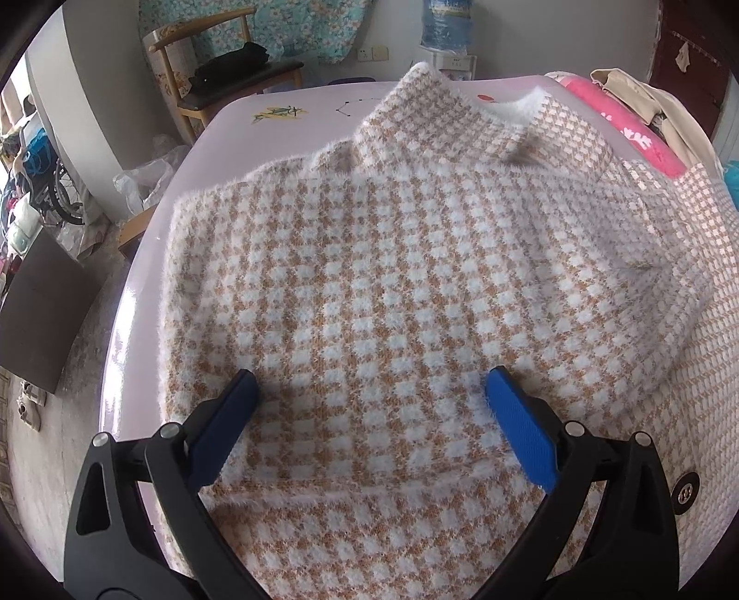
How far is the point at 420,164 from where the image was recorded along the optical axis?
0.164 meters

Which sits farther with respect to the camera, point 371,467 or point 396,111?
point 396,111

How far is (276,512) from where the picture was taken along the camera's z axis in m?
0.083

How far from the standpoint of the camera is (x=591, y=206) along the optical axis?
146 millimetres

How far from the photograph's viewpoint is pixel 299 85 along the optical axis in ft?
2.504

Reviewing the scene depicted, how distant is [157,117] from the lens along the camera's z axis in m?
0.898

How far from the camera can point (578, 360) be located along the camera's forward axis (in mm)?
107

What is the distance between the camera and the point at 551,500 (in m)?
0.039

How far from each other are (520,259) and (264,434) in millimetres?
144

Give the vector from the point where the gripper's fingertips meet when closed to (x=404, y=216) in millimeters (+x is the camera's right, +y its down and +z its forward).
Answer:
(18, -77, 16)

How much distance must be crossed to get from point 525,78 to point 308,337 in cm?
51.5

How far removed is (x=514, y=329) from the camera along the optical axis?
0.115 meters

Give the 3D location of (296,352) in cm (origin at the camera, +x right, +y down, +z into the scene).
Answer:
(-3.2, 2.5, 11.8)

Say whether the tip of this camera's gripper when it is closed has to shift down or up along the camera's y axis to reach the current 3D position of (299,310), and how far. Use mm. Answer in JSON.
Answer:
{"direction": "up", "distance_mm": 28}

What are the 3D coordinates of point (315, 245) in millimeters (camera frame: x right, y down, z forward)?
(-27, -25, 137)

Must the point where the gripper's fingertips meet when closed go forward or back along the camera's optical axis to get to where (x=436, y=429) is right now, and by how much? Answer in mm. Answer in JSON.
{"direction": "back", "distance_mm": 31}

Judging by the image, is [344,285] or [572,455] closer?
[572,455]

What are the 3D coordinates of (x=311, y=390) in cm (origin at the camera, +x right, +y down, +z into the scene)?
(-2.4, 3.9, 10.9)

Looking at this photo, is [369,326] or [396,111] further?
[396,111]

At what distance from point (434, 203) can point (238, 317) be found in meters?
0.118

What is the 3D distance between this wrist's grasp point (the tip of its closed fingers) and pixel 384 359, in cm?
1.9

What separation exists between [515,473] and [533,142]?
24.8cm

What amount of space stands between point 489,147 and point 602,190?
0.334ft

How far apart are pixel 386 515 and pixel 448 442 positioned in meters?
0.038

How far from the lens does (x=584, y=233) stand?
0.133 meters

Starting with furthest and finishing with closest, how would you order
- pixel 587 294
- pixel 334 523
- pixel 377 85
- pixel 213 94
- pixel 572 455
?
1. pixel 213 94
2. pixel 377 85
3. pixel 587 294
4. pixel 334 523
5. pixel 572 455

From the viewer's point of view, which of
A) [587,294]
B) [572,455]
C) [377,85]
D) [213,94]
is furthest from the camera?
[213,94]
